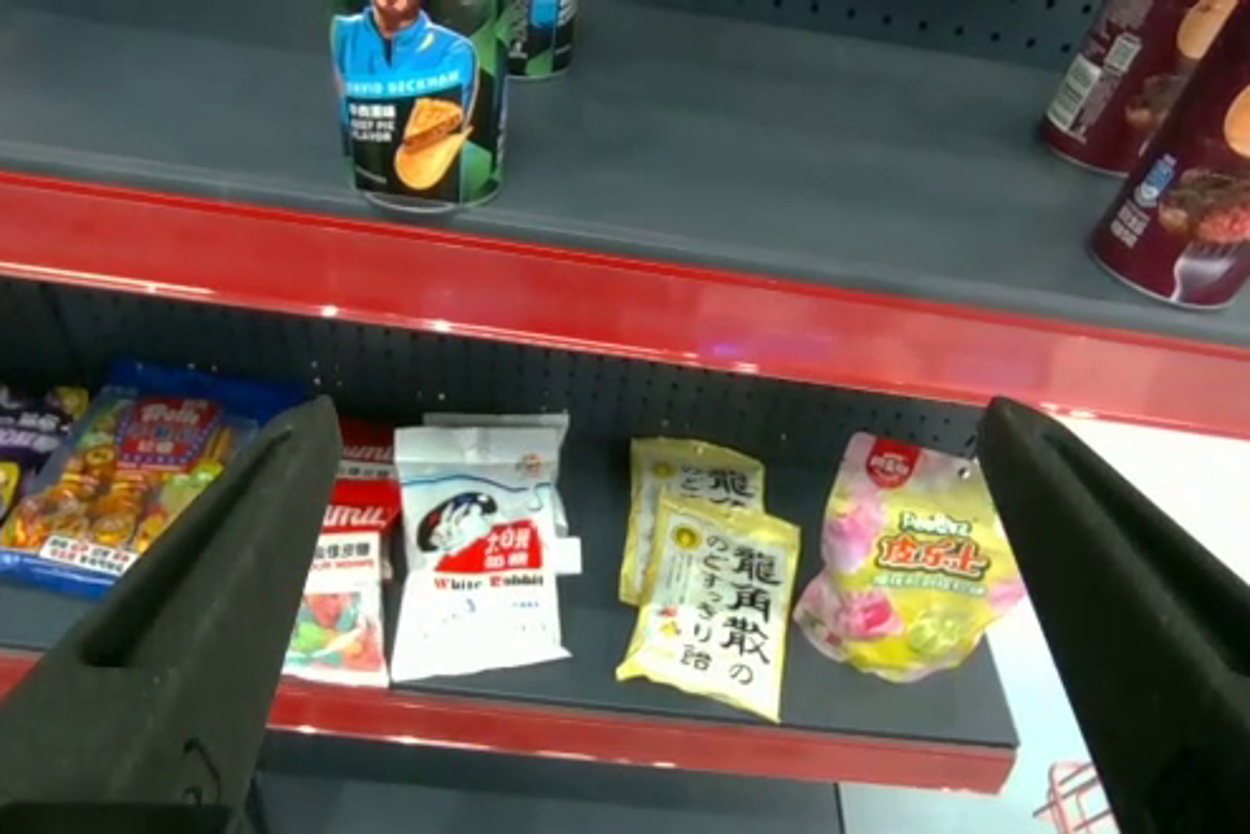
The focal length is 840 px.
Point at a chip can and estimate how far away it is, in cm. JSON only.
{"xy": [417, 49], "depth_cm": 29.2}
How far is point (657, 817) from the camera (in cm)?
97.7
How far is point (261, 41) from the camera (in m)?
0.44
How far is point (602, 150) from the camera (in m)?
0.40
